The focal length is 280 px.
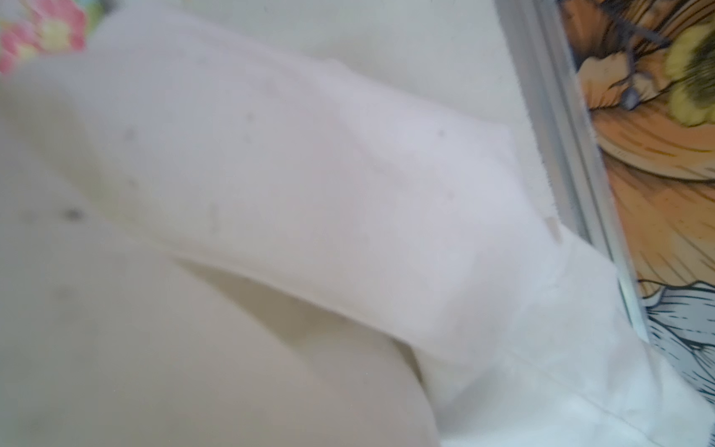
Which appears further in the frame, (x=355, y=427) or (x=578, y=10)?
(x=578, y=10)

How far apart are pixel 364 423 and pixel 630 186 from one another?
0.960ft

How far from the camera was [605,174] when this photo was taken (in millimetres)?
256

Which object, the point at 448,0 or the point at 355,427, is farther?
the point at 448,0

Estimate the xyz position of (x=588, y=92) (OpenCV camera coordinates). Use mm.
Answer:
(202, -106, 255)

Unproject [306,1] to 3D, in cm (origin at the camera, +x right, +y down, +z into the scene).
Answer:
(-3.5, -14.1, 20.6)

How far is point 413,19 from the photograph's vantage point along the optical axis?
8.22 inches

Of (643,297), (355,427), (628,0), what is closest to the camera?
(355,427)

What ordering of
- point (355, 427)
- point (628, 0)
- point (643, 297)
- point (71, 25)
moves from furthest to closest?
point (643, 297) > point (628, 0) > point (71, 25) > point (355, 427)

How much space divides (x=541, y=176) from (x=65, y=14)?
1.053ft

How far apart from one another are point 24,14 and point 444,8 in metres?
0.27

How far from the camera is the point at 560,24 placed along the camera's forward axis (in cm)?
26.4

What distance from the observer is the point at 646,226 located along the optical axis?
233 mm

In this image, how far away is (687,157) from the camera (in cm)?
19.8

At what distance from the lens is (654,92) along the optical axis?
208 mm

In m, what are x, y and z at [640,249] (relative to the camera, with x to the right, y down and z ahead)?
(0.246, 0.022, 0.242)

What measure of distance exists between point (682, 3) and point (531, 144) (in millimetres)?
109

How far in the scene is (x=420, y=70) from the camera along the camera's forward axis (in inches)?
8.11

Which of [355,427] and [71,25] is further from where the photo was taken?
[71,25]

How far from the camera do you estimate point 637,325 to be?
9.90 inches

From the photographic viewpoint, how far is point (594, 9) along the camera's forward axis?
23.6 centimetres

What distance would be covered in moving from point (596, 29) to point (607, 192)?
12.4 cm

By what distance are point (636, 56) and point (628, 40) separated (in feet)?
0.04
